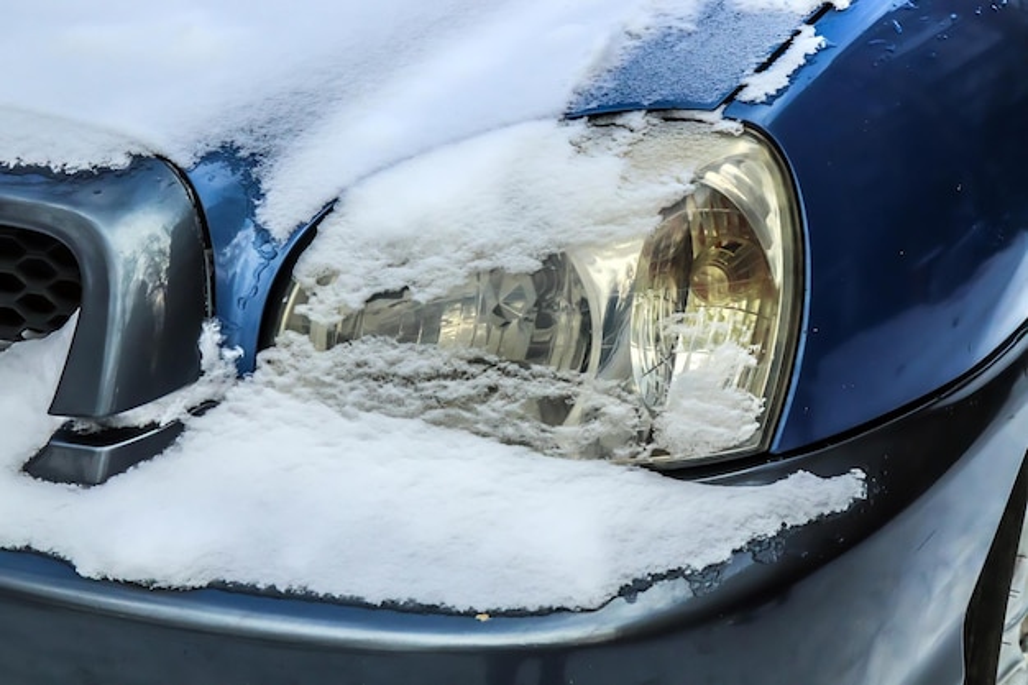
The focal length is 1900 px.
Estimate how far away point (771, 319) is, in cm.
155.3
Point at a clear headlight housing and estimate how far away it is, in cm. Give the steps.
Pixel: (633, 319)
Endpoints: (278, 329), (800, 285)
Size in the image = sqrt((800 - 278)**2 + (329 - 285)**2) = 524 px
Real size ~ 43.0 cm
Distance from the camera = focal length * real size / size in the image = 1900 * 43.0 / 524 = 155.9 cm
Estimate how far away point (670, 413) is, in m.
1.550
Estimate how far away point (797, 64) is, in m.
1.599
